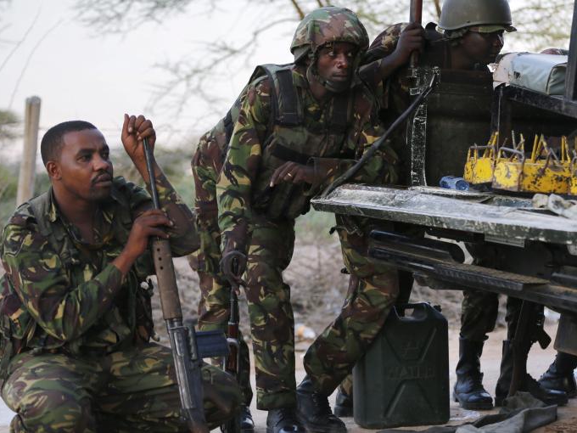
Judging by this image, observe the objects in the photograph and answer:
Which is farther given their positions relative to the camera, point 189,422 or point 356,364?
point 356,364

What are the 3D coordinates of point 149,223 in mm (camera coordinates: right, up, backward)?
(-497, -26, -3729)

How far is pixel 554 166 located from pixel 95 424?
6.36 ft

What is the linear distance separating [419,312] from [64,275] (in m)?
1.92

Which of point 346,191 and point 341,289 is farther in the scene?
point 341,289

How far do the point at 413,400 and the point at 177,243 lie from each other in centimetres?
158

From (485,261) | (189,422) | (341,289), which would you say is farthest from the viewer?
(341,289)

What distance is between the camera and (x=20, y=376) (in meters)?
3.63

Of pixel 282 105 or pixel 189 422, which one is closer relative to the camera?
pixel 189 422

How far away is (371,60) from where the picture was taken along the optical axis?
5.22 metres

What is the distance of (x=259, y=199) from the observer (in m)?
4.75

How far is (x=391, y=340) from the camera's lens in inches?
193

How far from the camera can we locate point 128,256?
12.2 ft

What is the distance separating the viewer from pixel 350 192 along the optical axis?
14.9 feet

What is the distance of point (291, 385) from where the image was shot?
4.72m

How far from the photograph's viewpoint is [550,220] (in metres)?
3.34

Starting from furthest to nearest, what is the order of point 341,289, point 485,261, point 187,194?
point 187,194 → point 341,289 → point 485,261

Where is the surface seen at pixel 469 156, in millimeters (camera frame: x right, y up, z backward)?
(786, 259, -4515)

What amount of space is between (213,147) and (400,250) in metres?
1.24

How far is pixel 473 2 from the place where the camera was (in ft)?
16.4

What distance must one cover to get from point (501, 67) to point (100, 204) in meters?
1.99

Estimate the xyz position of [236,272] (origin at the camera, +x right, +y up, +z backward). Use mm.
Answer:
(-220, -238, -4383)

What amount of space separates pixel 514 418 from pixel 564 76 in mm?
1514
